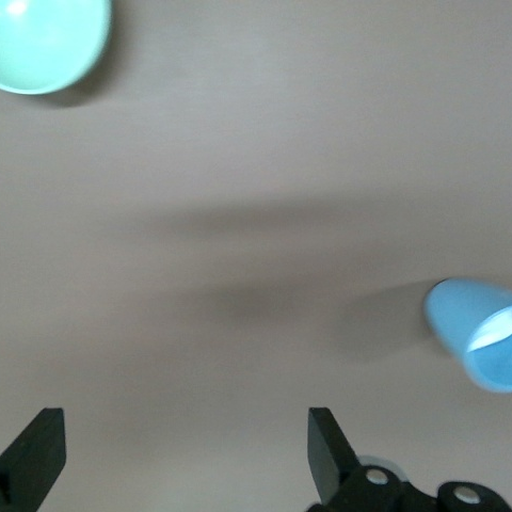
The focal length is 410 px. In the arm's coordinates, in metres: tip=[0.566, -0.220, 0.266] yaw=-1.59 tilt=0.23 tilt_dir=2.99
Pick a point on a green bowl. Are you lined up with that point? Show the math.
Green bowl: at (20, 44)
Where the gripper would land: (211, 239)
Error right in the image ≈ -0.166 m
Error up in the image ≈ 0.183 m
Image right, in the arm's axes = (cos(yaw), sin(yaw)) = (cos(-1.59), sin(-1.59)) = (-0.019, -1.000)
Image up, in the arm's axes = (-sin(yaw), cos(yaw)) = (1.000, -0.019)
Move = error right * image right + error up * image up = -0.166 * (-0.019, -1.000) + 0.183 * (1.000, -0.019) = (0.186, 0.163) m
Goal = tip + move = (0.566, -0.220) + (0.186, 0.163) = (0.752, -0.057) m
Length of the move = sqrt(0.186^2 + 0.163^2) = 0.247 m
Lined up (within 0.02 m)? 0.247 >= 0.02, so no
